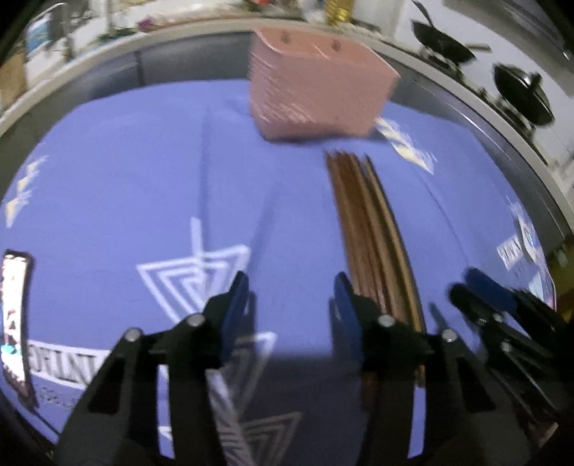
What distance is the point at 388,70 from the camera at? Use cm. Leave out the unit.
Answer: 20.9
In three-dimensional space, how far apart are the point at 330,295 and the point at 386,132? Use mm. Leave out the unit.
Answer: 278
